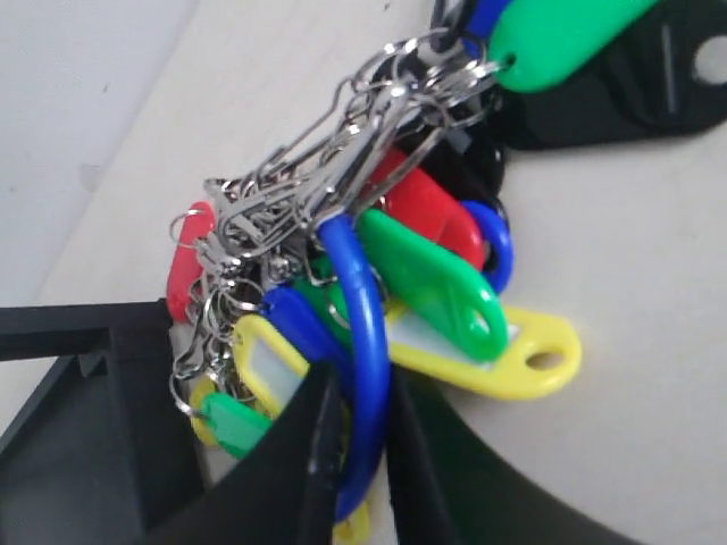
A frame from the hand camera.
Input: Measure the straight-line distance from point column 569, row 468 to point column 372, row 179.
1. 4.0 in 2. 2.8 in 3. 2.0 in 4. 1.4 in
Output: 2.
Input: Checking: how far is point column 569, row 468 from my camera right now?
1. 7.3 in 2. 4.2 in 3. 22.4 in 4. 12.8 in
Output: 2.
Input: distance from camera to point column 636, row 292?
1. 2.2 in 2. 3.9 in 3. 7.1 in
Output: 2.
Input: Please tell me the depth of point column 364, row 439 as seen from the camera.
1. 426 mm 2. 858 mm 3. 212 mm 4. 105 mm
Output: 4.
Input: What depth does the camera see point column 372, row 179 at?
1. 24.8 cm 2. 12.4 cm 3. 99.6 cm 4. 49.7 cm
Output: 2.
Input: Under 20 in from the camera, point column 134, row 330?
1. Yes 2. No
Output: 1.
